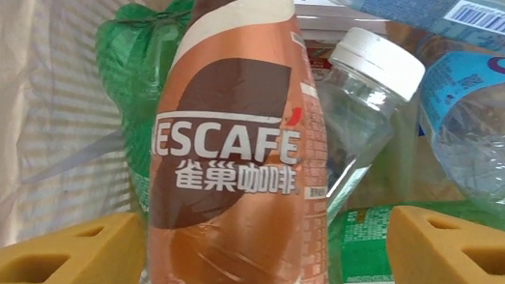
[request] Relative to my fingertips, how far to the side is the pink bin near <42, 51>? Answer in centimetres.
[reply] Left: 7.2 centimeters
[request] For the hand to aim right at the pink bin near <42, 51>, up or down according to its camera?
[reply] Up
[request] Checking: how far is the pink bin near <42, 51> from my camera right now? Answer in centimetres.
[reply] Approximately 12.2 centimeters
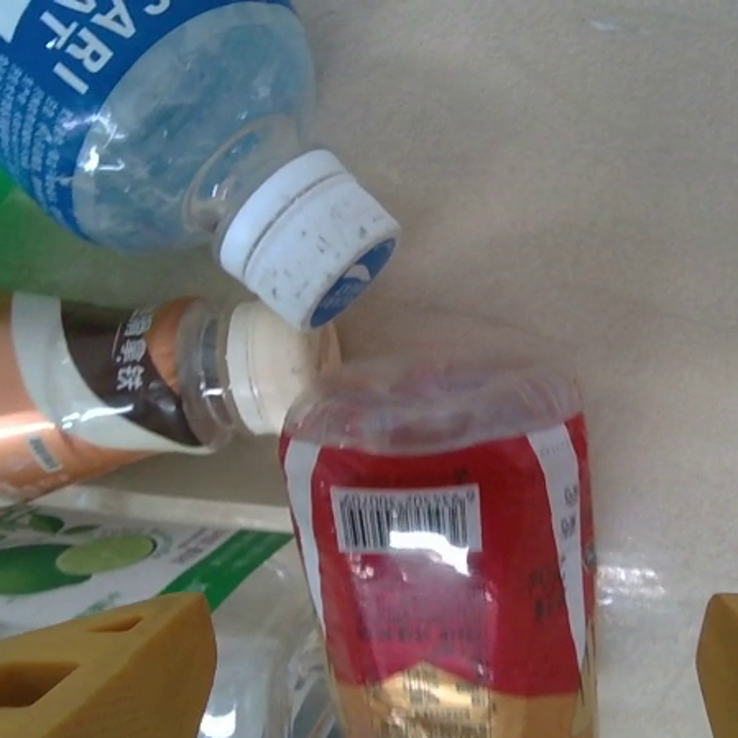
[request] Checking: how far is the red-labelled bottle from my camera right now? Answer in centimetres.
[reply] Approximately 10.9 centimeters
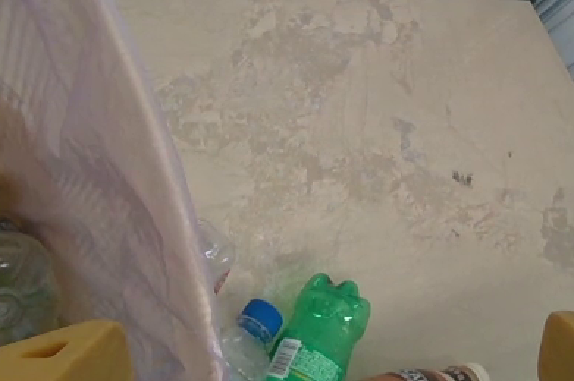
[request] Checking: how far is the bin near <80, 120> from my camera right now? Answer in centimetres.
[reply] Approximately 20.6 centimeters
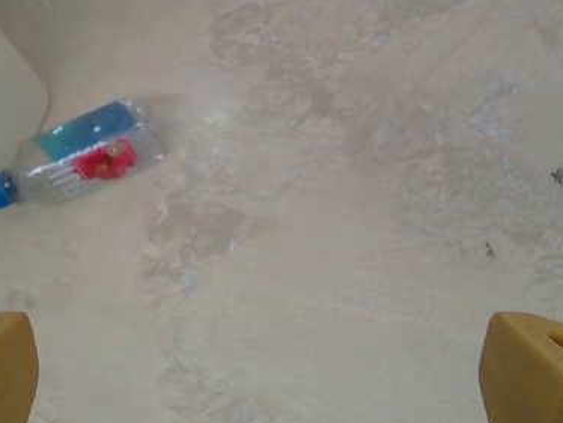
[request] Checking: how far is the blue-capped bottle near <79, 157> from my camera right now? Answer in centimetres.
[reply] Approximately 49.6 centimeters
